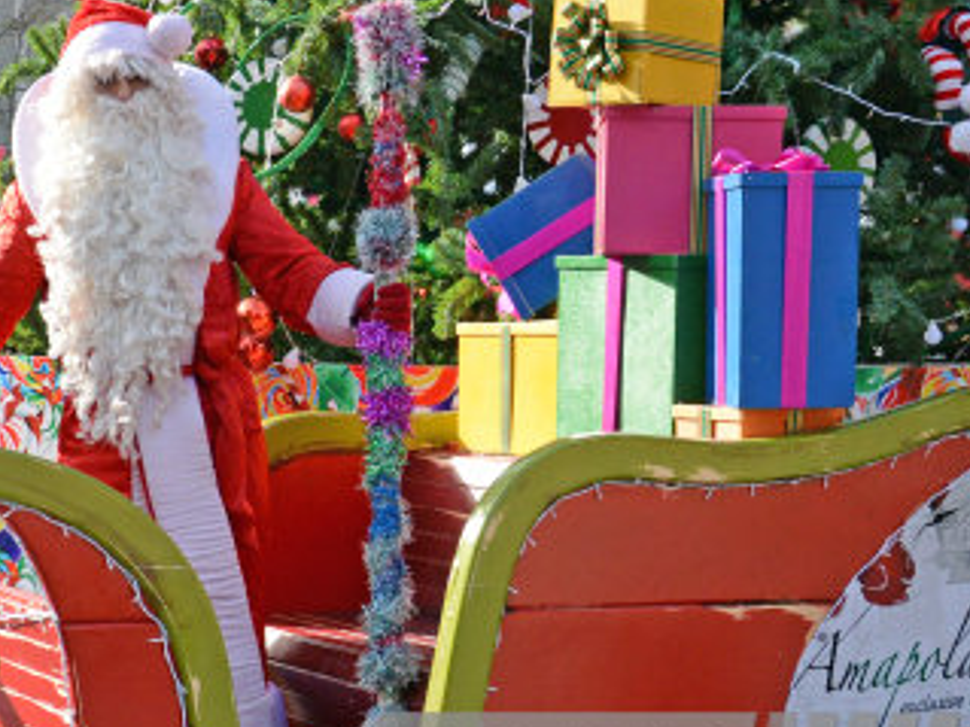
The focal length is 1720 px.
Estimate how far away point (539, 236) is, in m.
3.35
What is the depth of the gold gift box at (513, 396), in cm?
337.1
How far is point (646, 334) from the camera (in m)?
3.00
